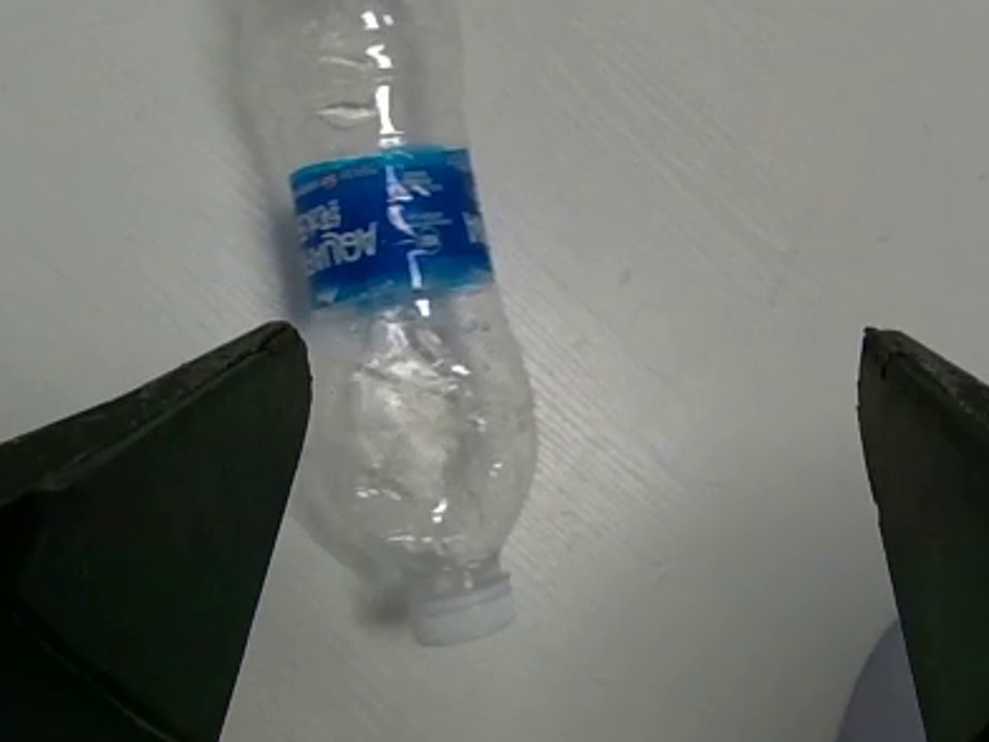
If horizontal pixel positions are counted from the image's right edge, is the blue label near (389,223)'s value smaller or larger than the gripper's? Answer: Larger.
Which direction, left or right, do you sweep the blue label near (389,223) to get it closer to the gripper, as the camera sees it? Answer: Right.
